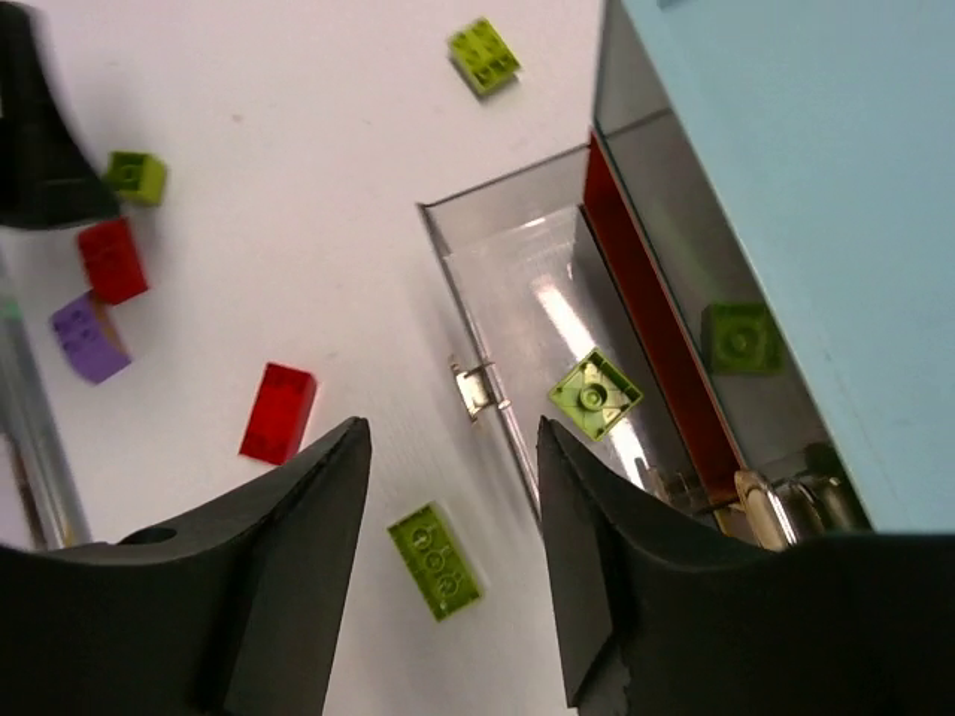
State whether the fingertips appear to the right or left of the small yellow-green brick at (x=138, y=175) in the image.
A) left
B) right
B) right
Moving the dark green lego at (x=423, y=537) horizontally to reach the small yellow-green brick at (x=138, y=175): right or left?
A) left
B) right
A) left
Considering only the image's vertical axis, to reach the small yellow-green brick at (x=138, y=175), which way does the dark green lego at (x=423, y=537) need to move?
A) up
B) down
A) up
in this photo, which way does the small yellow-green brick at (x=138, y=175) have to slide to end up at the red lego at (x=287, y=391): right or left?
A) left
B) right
B) right
